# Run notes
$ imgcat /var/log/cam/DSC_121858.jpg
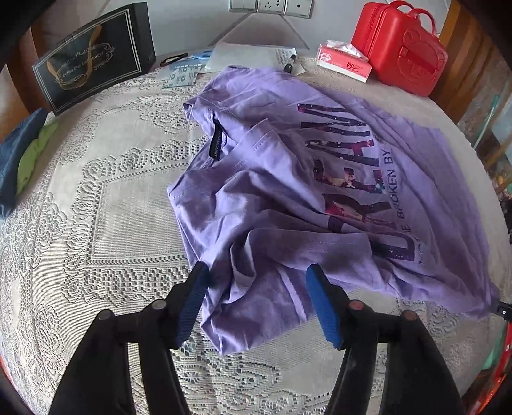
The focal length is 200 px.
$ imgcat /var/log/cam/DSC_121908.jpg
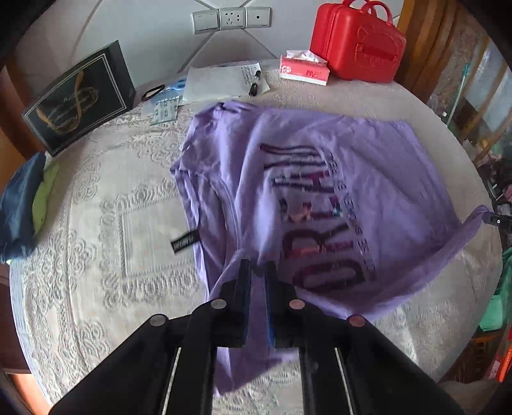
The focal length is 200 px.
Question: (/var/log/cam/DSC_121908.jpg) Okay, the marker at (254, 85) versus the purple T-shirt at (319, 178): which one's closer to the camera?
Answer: the purple T-shirt

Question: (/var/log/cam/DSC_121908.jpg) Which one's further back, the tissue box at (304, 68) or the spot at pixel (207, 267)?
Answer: the tissue box at (304, 68)

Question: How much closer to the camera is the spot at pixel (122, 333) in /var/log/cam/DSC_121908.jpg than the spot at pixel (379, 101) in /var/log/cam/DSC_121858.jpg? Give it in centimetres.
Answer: 11.7cm

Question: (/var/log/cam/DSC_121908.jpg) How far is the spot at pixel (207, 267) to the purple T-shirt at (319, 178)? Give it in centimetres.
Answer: 18.4cm

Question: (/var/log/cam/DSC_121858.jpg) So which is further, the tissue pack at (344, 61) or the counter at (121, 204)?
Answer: the tissue pack

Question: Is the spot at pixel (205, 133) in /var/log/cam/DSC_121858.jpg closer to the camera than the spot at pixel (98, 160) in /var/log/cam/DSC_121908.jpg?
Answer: yes

